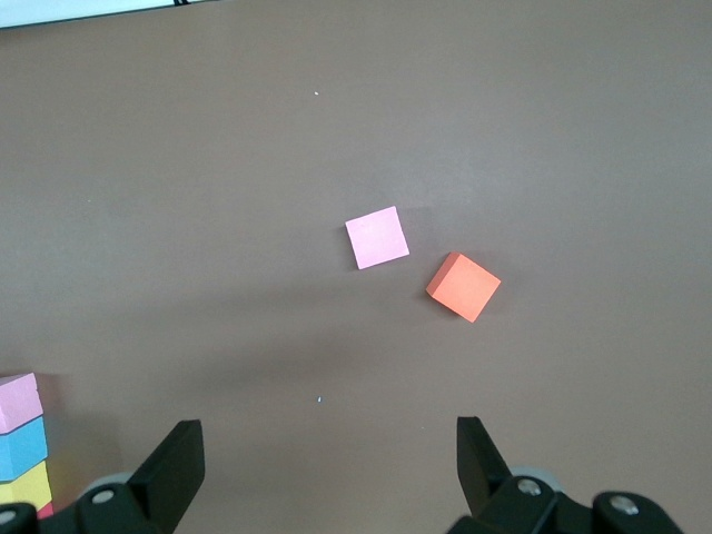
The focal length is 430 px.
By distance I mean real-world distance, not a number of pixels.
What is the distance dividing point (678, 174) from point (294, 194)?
50.0 centimetres

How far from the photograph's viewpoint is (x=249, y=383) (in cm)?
59.3

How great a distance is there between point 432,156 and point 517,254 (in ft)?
0.563

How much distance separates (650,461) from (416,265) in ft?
1.374

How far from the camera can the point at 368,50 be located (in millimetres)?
554

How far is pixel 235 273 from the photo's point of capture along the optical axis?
58.2 cm

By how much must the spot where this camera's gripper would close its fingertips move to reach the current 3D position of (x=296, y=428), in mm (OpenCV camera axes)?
(-76, 163, 432)

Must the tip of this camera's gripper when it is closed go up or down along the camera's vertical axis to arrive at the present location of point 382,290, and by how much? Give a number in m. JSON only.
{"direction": "up", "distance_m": 0.030}

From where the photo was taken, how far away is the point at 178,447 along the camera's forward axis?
0.422 ft

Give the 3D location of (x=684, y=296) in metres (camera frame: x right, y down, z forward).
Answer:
(0.432, 0.037, 0.565)

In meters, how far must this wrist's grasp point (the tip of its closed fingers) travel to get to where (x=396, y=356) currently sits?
0.429

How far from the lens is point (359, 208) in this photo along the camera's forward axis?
22.45 inches

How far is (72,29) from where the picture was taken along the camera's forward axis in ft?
1.852

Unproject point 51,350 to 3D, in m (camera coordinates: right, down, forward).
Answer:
(-0.431, 0.115, 0.599)

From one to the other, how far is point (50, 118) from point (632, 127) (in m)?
0.769

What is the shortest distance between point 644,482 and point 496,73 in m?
0.586

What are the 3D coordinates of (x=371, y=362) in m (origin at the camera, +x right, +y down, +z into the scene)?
(0.017, 0.127, 0.586)

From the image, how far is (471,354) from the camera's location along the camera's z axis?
0.581 metres

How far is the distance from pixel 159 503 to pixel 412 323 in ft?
1.576

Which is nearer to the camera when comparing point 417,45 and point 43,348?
point 417,45

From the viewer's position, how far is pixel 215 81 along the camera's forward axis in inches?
22.17

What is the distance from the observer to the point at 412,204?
1.863ft

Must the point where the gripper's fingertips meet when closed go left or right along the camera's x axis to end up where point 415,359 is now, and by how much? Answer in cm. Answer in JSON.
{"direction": "right", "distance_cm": 8.8}

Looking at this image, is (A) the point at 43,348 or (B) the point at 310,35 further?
(A) the point at 43,348

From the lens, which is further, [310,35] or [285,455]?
[285,455]
